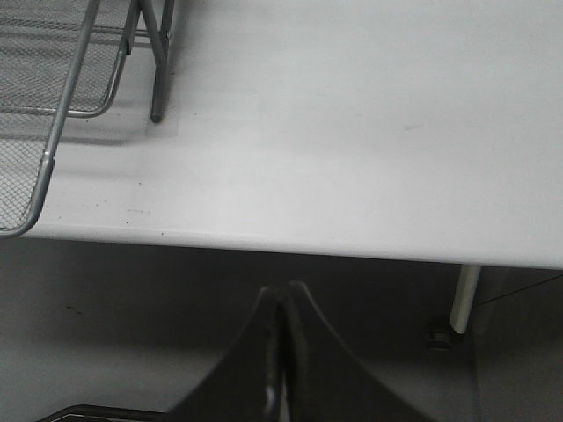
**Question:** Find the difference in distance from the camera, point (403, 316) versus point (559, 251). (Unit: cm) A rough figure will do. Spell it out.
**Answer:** sixty-eight centimetres

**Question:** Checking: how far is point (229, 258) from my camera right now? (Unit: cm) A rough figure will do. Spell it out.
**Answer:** one hundred eleven centimetres

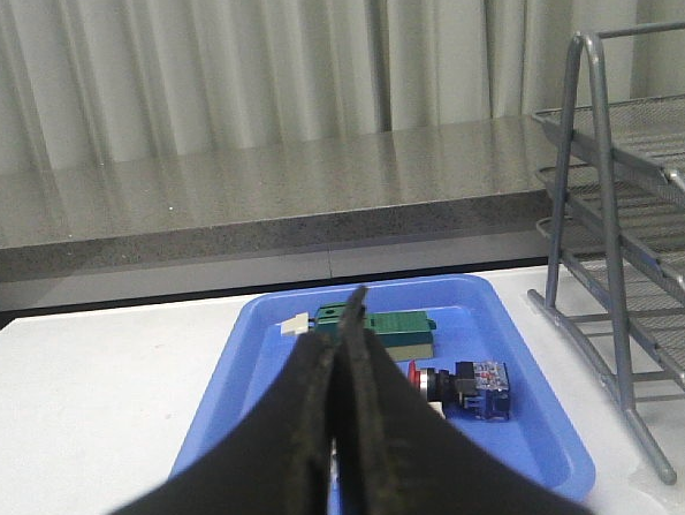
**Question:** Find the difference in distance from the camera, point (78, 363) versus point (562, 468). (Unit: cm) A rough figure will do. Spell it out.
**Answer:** twenty-five centimetres

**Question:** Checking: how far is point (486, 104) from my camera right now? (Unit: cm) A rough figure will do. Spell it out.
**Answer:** one hundred nineteen centimetres

